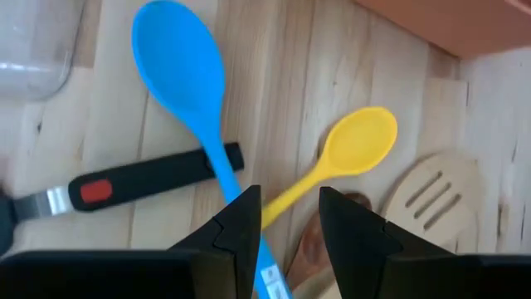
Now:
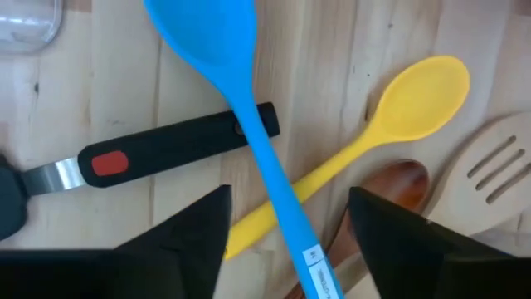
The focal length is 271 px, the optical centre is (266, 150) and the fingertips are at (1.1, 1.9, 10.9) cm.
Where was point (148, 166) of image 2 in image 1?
[129, 193]
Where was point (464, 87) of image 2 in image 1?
[393, 131]
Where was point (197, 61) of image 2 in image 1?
[175, 106]
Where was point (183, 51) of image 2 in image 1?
[164, 100]
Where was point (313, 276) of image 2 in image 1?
[270, 295]
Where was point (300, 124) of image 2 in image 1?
[262, 161]
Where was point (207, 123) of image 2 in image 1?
[183, 157]
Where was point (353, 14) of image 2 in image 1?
[304, 74]
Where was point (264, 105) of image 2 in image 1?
[230, 144]
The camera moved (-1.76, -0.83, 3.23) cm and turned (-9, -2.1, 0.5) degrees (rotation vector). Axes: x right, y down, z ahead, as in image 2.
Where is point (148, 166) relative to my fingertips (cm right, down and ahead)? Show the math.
In image 1: (129, 193)
Lens distortion: small
Corrected for the turn = (129, 193) rotated by (9, 2.1, -0.5) degrees = (143, 151)
Parallax in y = 151 - 166 = -15 px
Pixels from centre = 151 - 150 = 1 px
Depth = (focal length * move down - pixels from centre * move ahead) / parallax = (271 * (-0.83) - 1 * 3.23) / (-15) = (-224.93 - 3.23) / (-15) = -228.16 / (-15) = 15.2 cm
Right of the camera = (x - centre x) * depth / focal length = (148 - 266) * 15.2 / 271 = -6.6 cm
Down from the camera = (y - centre y) * depth / focal length = (166 - 150) * 15.2 / 271 = 0.9 cm
Offset = (right, down, depth) - fingertips = (-6.6, 0.9, 15.2) - (1.1, 1.9, 10.9) = (-7.7, -1.0, 4.3) cm
Between the fingers? no
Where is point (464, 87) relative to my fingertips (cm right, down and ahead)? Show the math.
In image 1: (393, 131)
Lens distortion: small
Corrected for the turn = (393, 131) rotated by (9, 2.1, -0.5) degrees = (408, 85)
Parallax in x = 408 - 464 = -56 px
Pixels from centre = 408 - 266 = 142 px
Depth = (focal length * move right - pixels from centre * move ahead) / parallax = (271 * (-1.76) - 142 * 3.23) / (-56) = (-476.96 - 458.66) / (-56) = -935.62 / (-56) = 16.7 cm
Right of the camera = (x - centre x) * depth / focal length = (464 - 266) * 16.7 / 271 = 12.2 cm
Down from the camera = (y - centre y) * depth / focal length = (87 - 150) * 16.7 / 271 = -3.9 cm
Offset = (right, down, depth) - fingertips = (12.2, -3.9, 16.7) - (1.1, 1.9, 10.9) = (11.1, -5.8, 5.8) cm
Between the fingers? no
